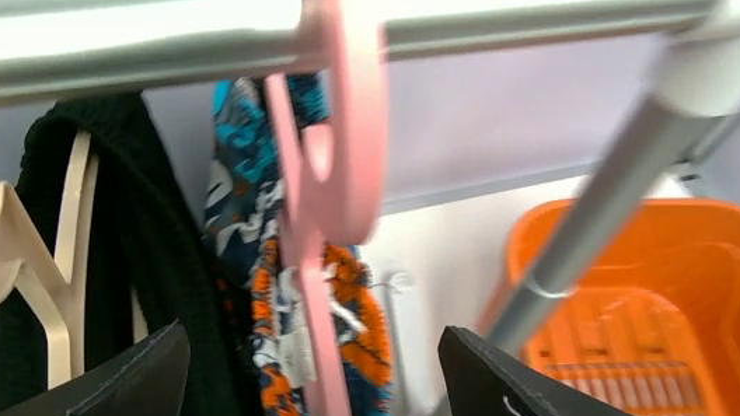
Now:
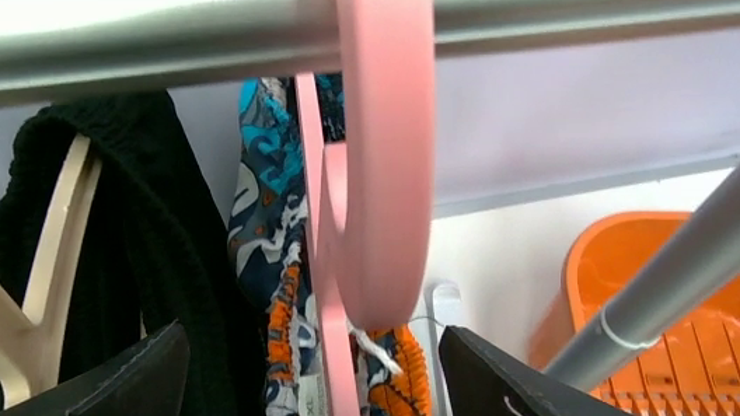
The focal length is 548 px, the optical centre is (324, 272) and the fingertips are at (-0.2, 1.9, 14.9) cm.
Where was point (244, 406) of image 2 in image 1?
[234, 357]
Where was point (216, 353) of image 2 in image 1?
[206, 319]
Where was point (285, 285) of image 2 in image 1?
[265, 255]
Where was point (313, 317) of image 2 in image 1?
[287, 289]
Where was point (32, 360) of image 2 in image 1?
[65, 313]
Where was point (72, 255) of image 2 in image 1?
[84, 234]
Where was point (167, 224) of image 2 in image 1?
[161, 208]
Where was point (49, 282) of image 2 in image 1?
[72, 251]
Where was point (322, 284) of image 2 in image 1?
[303, 242]
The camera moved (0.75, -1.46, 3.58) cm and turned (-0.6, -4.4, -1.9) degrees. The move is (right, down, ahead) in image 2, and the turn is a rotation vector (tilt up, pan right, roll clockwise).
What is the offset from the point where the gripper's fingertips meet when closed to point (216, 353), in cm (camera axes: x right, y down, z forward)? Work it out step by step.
In image 1: (206, 319)
Lens distortion: small
Corrected for the turn = (206, 319) rotated by (0.6, 4.4, 1.9) degrees = (248, 309)
Parallax in y = 309 - 353 = -44 px
Pixels from centre = 309 - 272 = 37 px
Depth = (focal length * move down - pixels from centre * move ahead) / parallax = (548 * (-1.46) - 37 * 3.58) / (-44) = (-800.08 - 132.46) / (-44) = -932.54 / (-44) = 21.2 cm
Right of the camera = (x - centre x) * depth / focal length = (216 - 324) * 21.2 / 548 = -4.2 cm
Down from the camera = (y - centre y) * depth / focal length = (353 - 272) * 21.2 / 548 = 3.1 cm
Offset = (right, down, depth) - fingertips = (-4.2, 3.1, 21.2) - (-0.2, 1.9, 14.9) = (-4.0, 1.2, 6.3) cm
Would the fingertips close on that exact spot? no
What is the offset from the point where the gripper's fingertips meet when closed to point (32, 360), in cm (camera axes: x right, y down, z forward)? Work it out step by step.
In image 1: (65, 313)
Lens distortion: small
Corrected for the turn = (65, 313) rotated by (0.6, 4.4, 1.9) degrees = (114, 298)
Parallax in x = 114 - 32 = 82 px
Pixels from centre = 114 - 324 = -210 px
Depth = (focal length * move right - pixels from centre * move ahead) / parallax = (548 * 0.75 - (-210) * 3.58) / 82 = (411 - (-751.8)) / 82 = 1162.8 / 82 = 14.2 cm
Right of the camera = (x - centre x) * depth / focal length = (32 - 324) * 14.2 / 548 = -7.6 cm
Down from the camera = (y - centre y) * depth / focal length = (360 - 272) * 14.2 / 548 = 2.3 cm
Offset = (right, down, depth) - fingertips = (-7.6, 2.3, 14.2) - (-0.2, 1.9, 14.9) = (-7.4, 0.4, -0.7) cm
Would the fingertips close on that exact spot? no
